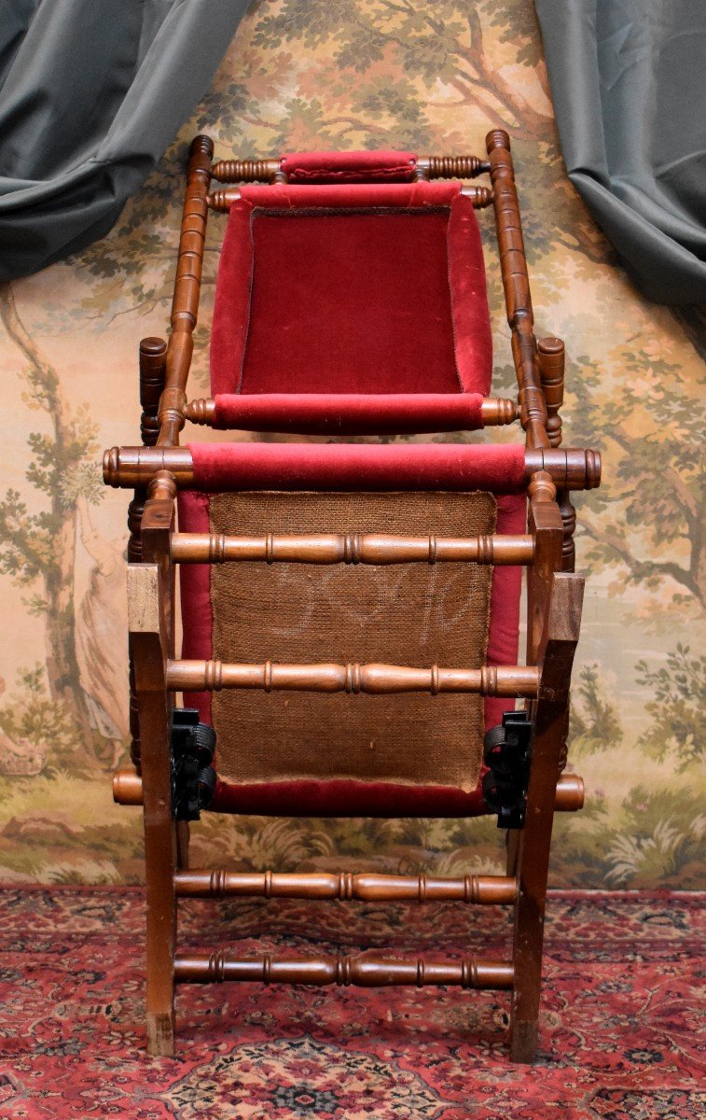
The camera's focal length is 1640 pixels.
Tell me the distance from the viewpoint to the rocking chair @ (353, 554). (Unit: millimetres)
Around 1692mm
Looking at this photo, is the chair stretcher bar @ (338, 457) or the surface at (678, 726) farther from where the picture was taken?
The surface at (678, 726)
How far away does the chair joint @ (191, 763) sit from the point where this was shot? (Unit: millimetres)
Around 1762mm
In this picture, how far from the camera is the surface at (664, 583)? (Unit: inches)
Around 86.7in
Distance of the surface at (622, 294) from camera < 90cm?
No
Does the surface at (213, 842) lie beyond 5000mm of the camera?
No
